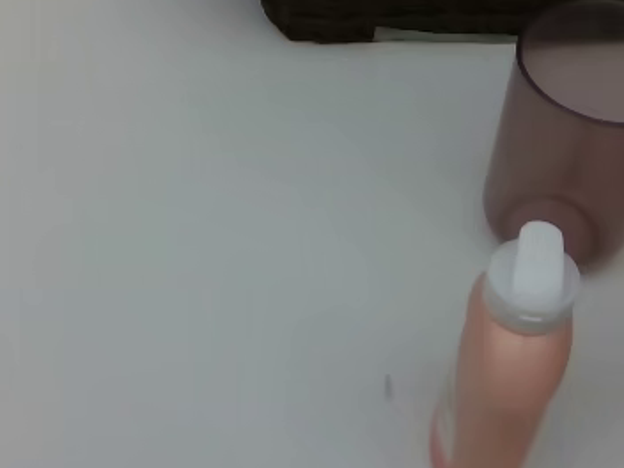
The spot at [75, 39] is less than 20 cm from camera, true?
No
Please give distance of the spot at [174, 413] from the spot at [318, 241].
10.3 cm
The spot at [319, 178] nearer to the lens than the spot at [174, 413]?
No
Find the depth of the spot at [617, 39].
41.4 cm
Report the depth value at the spot at [318, 241].
46.9 cm
